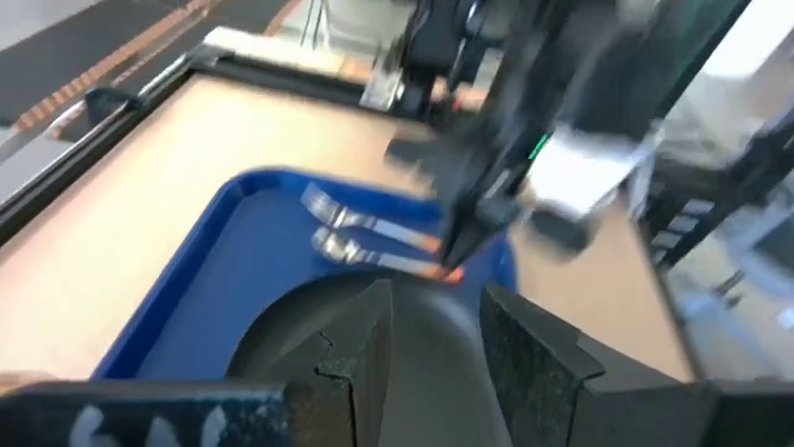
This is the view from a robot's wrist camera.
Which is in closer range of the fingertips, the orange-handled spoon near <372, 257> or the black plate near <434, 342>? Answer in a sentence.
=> That's the black plate.
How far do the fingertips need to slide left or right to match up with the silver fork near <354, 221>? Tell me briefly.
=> Probably 7.5 cm left.
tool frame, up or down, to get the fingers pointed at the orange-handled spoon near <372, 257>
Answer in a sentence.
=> Go down.
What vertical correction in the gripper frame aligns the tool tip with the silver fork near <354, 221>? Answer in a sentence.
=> It's 12.4 cm down in the gripper's frame.
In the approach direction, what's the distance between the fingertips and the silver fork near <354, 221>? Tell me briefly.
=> 42.1 cm in the pointing direction.
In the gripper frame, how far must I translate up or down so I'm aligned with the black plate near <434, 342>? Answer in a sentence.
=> Shift 18.9 cm down.
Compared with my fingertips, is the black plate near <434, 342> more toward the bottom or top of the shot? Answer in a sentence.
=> The black plate near <434, 342> is nearer the bottom of the shot than the fingertips.
